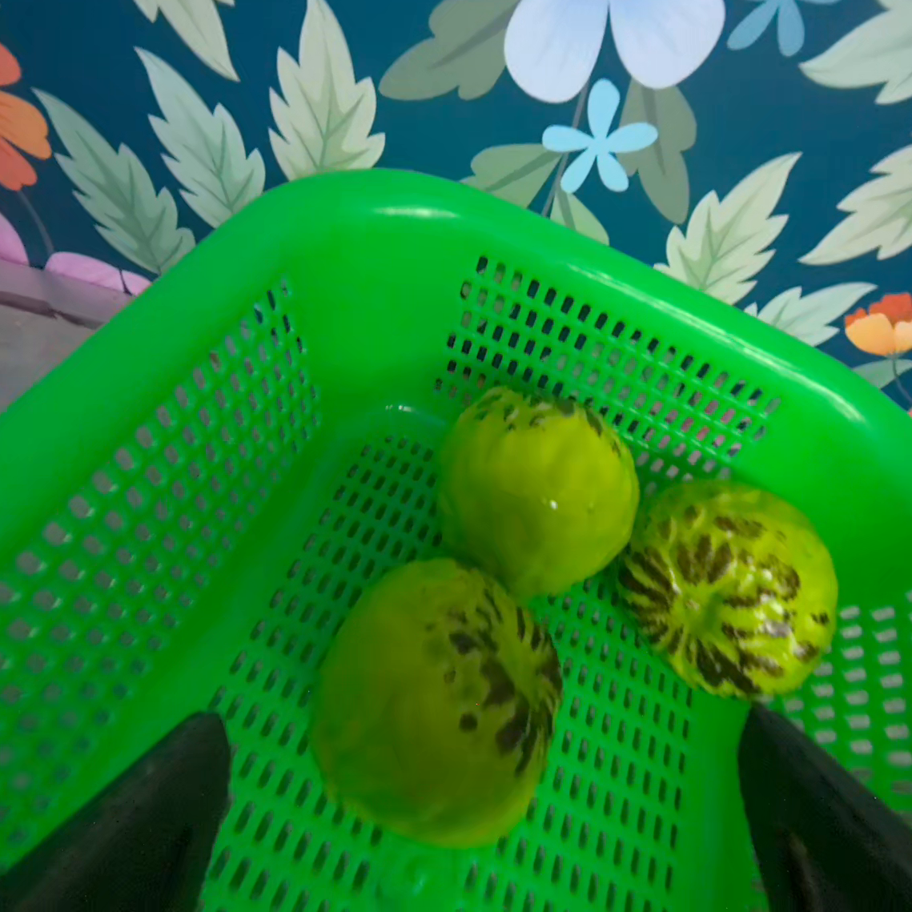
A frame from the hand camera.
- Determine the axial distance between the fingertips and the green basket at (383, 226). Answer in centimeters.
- 14.3 centimeters forward.
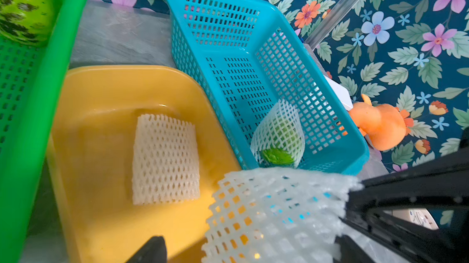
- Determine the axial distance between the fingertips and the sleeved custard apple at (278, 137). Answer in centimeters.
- 20.4 centimeters forward.
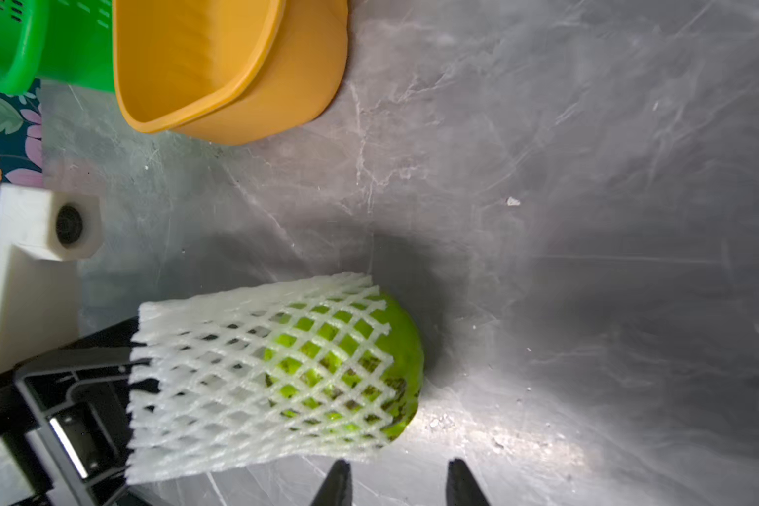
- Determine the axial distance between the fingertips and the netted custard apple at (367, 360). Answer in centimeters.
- 4.6 centimeters forward.
